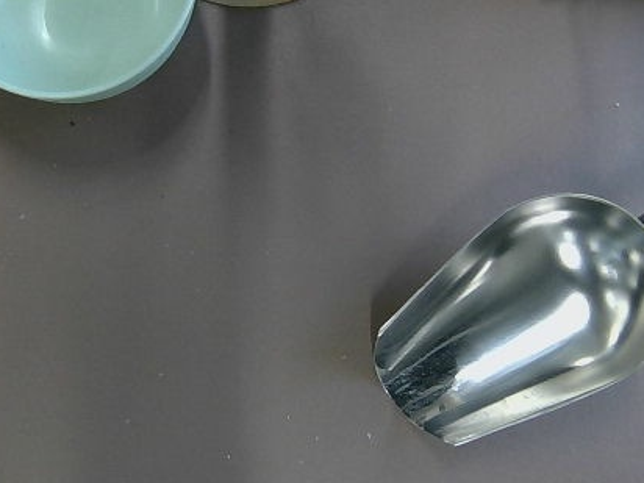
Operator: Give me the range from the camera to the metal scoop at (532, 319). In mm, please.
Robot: 363 millimeters
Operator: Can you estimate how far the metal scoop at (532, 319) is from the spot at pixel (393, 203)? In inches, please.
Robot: 3.7 inches
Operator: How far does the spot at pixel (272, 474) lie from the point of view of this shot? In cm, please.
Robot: 37.9 centimeters
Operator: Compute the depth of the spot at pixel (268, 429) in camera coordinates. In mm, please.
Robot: 381 millimeters
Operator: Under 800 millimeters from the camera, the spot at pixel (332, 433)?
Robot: Yes
